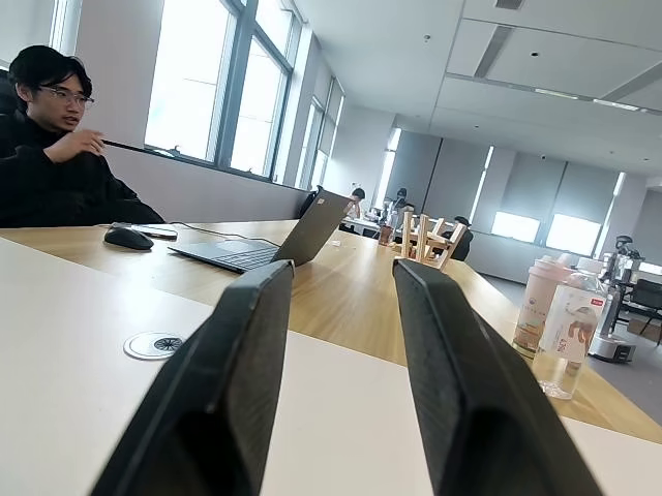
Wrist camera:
Q1. What's the z-distance of the surface at (48, 112) from the camera?
(1) 184.3 cm
(2) 92.3 cm
(3) 46.2 cm
A1. (2)

Q2. Give me the range from the camera to the surface at (159, 246).
(1) 125.7 cm
(2) 74.0 cm
A2. (2)

Q3. Not the pixel distance, the real one: how far is the surface at (498, 452) from the surface at (244, 411)?
(1) 4.7 cm
(2) 2.3 cm
A3. (1)

Q4. How far is the surface at (54, 278) to the surface at (31, 69)?
(1) 23.5 cm
(2) 11.9 cm
(3) 91.9 cm
(4) 46.4 cm
A4. (3)

Q5. Guess how far the surface at (244, 411) is from the lens.
(1) 0.8 cm
(2) 3.1 cm
(3) 1.5 cm
(4) 6.2 cm
A5. (4)

